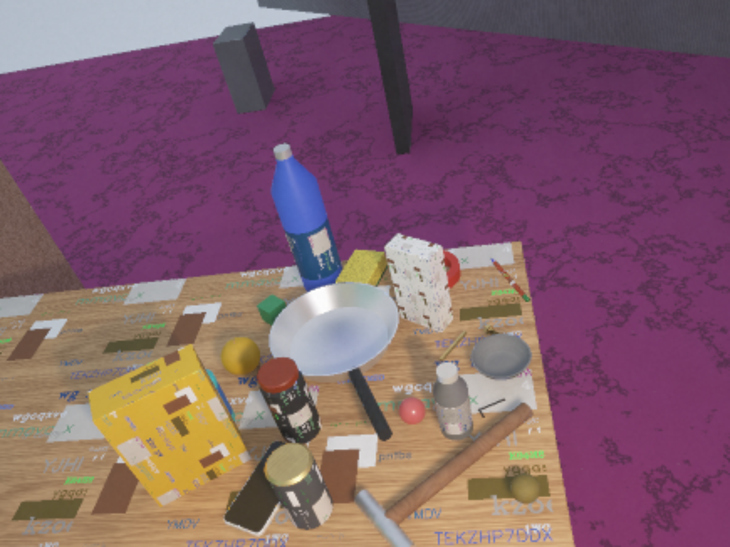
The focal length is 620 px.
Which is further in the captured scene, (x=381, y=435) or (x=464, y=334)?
(x=464, y=334)

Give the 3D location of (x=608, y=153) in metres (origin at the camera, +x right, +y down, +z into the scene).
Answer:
(1.065, -0.524, 2.694)

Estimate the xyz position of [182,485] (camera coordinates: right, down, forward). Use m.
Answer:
(-0.278, 0.324, 0.947)

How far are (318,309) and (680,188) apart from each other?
1.820 m

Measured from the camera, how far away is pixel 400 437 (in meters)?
0.958

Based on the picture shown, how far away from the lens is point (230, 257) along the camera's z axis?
2.664 meters

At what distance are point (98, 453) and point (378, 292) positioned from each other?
0.561 metres

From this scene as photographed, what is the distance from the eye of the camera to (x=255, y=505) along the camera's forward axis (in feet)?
2.977

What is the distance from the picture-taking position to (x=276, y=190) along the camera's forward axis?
44.76 inches

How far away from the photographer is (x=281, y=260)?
2570mm

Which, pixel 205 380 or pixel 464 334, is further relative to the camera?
pixel 464 334

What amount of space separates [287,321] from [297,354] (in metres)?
0.075

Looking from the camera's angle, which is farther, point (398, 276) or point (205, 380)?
point (398, 276)

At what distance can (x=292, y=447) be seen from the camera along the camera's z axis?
83.4 cm

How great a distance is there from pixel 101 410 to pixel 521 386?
61.9 centimetres

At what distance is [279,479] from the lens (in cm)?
79.9

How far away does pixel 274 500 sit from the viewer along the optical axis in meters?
0.907
